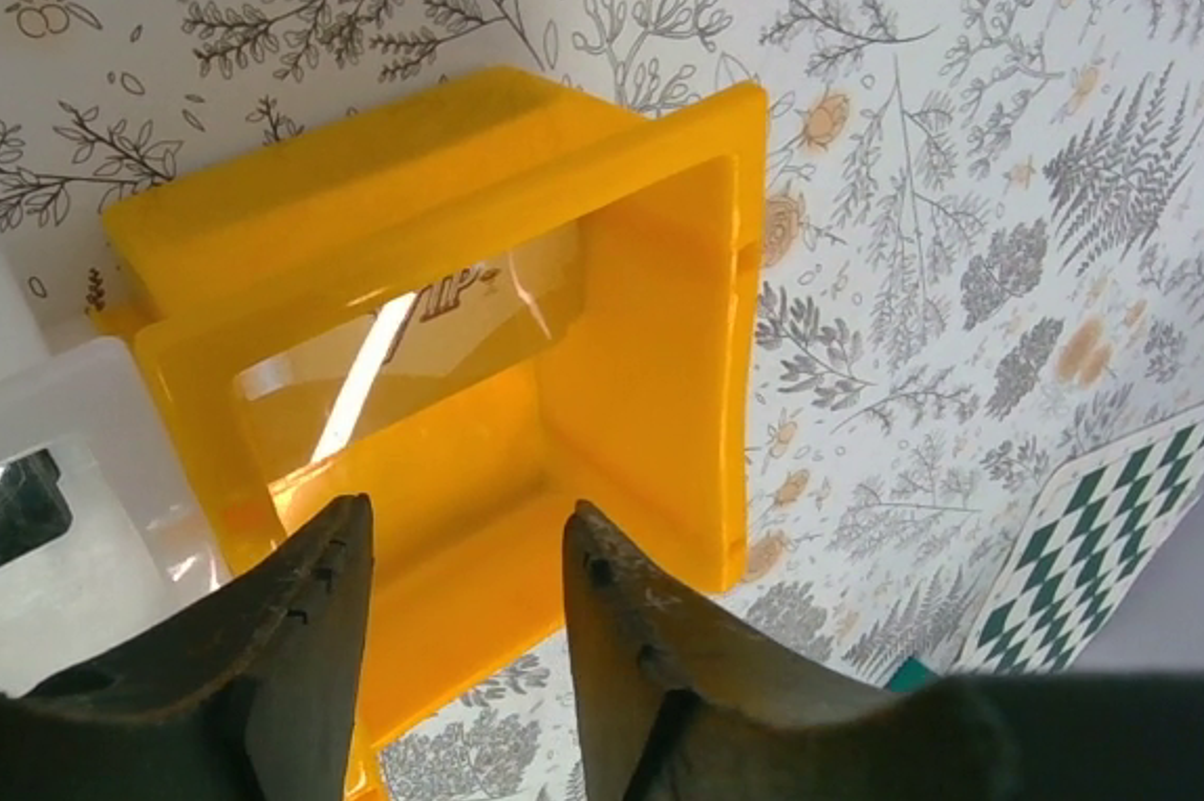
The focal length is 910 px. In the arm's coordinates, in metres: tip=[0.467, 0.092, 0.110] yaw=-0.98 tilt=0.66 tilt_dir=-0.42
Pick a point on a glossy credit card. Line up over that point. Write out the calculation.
Glossy credit card: pixel (433, 328)
Spot straight below the gripper: (316, 369)
Offset right in the picture ≈ 0.029 m
Offset up in the picture ≈ 0.001 m
Picture right, in the arm's axes = (cos(yaw), sin(yaw)) = (cos(-0.98), sin(-0.98)) = (0.557, -0.830)
Picture up, in the arm's axes = (-sin(yaw), cos(yaw)) = (0.830, 0.557)
Move = offset right · picture right + offset up · picture up = 0.029 · (0.557, -0.830) + 0.001 · (0.830, 0.557) = (0.017, -0.024) m
Target = tip + move = (0.467, 0.092) + (0.017, -0.024) = (0.484, 0.068) m
Distance to move = √(0.017² + (-0.024)²) = 0.029 m
Lined up before moving (within 0.02 m)? 0.029 ≥ 0.02, so no
